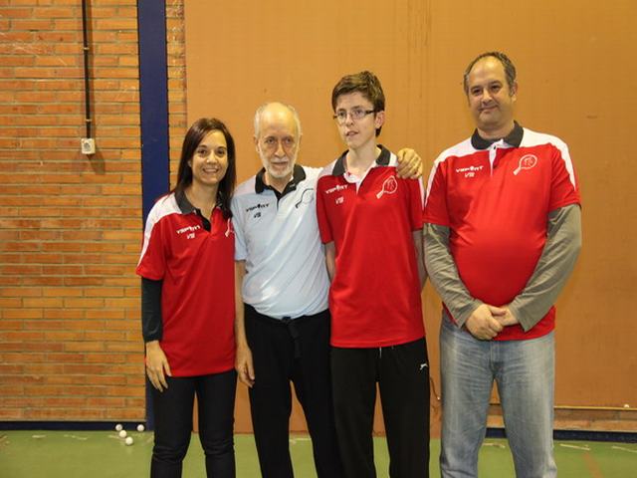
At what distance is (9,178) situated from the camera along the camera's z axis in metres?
3.90

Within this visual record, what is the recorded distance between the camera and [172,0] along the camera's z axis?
3.72 m

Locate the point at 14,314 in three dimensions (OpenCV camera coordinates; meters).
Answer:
(-2.02, 0.50, 3.96)

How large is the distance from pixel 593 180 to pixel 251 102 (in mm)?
2183

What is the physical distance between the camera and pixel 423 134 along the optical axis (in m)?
3.72

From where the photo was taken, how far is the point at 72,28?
12.4ft

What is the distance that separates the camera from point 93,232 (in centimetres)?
390

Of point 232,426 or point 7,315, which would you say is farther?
point 7,315

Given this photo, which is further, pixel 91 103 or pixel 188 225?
pixel 91 103

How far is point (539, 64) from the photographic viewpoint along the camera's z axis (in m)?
3.62

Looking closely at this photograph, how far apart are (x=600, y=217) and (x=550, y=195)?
5.52 feet

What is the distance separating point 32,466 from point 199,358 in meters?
1.76

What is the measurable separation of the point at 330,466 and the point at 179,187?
1331 mm

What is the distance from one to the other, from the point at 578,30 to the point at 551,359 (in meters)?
2.24

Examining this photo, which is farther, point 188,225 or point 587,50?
point 587,50

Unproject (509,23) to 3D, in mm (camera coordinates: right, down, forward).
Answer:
(1150, -1300, 3594)

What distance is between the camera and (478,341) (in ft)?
7.59

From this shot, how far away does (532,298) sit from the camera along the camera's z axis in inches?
86.5

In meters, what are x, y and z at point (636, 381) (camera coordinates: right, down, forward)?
(2.00, 0.90, 3.74)

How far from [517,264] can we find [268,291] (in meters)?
0.99

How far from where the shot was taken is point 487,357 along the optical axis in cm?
231
